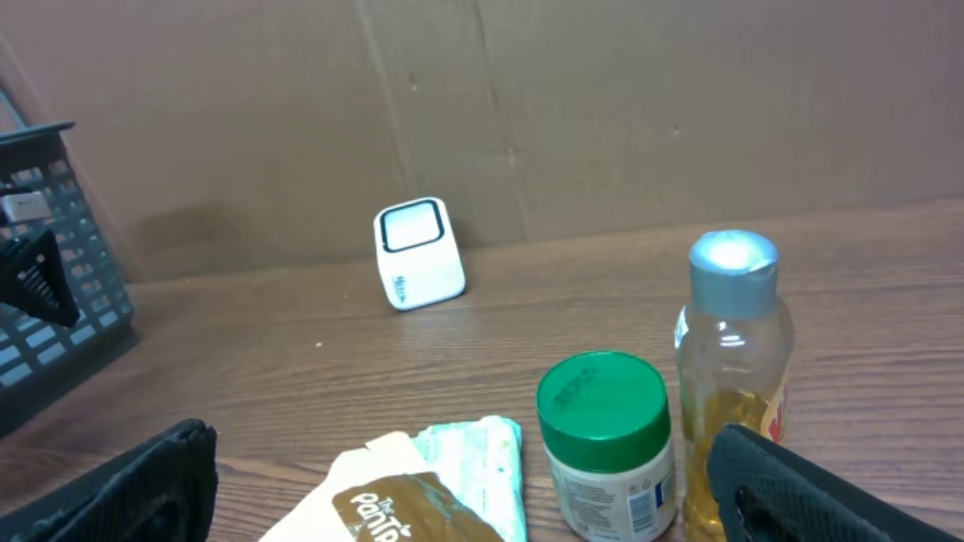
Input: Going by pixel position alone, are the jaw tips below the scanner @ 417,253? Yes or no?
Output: Yes.
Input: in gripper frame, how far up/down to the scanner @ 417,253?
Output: Down by 0.137 m.
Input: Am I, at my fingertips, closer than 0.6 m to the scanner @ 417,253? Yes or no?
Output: Yes.
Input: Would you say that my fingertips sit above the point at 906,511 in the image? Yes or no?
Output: Yes.
